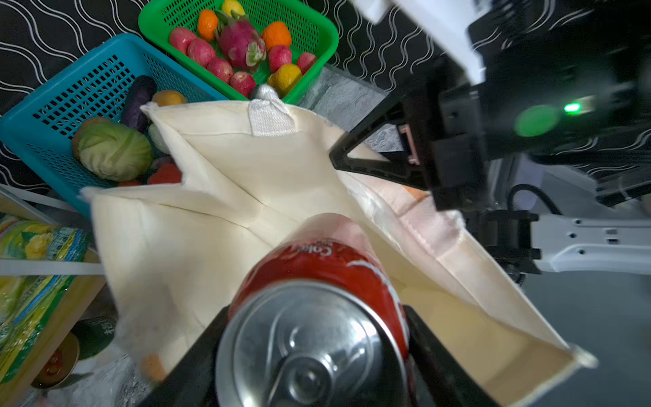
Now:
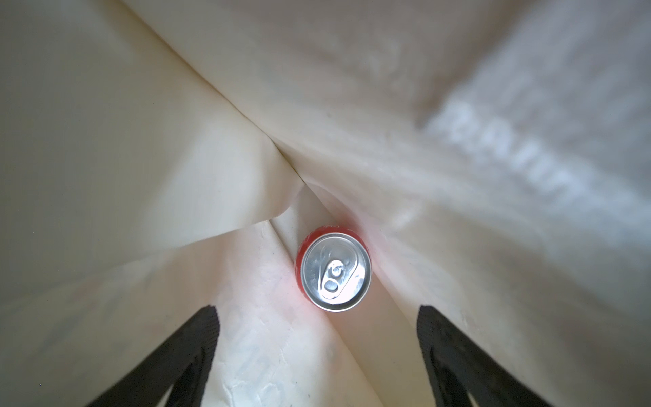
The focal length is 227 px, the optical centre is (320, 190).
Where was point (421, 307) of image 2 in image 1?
moved
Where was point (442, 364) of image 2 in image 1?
on the gripper
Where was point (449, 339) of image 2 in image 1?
on the gripper
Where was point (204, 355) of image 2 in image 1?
on the gripper
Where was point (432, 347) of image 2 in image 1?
on the gripper
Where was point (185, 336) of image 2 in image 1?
on the gripper
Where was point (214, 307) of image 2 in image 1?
moved
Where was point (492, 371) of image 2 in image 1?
on the gripper
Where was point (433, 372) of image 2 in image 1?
on the gripper
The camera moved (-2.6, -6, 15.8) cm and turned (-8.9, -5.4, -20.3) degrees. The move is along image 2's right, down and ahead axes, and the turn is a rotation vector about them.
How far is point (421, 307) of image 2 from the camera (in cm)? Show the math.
Match in image 1: it moved, so can't triangulate
Estimated depth ≈ 9.2 cm
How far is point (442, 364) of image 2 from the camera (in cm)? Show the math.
Match in image 1: it moves with the camera, so can't triangulate
Estimated depth ≈ 8.1 cm
